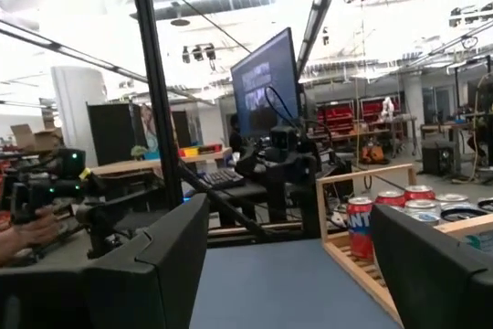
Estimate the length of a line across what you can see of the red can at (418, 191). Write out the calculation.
Actual size: about 5.2 cm
Edges: (404, 193), (432, 191)
Size in the image = sqrt((432 - 404)^2 + (193 - 191)^2) = 28 px
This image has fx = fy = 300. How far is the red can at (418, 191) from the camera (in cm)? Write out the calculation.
Distance = focal length * actual size / size in the image = 300 * 5.2 / 28 = 55.7 cm
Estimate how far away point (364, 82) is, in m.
5.269
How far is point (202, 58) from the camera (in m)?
5.121
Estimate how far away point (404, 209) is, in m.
0.525
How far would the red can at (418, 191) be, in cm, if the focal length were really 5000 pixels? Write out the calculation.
Distance = focal length * actual size / size in the image = 5000 * 5.2 / 28 = 928.6 cm
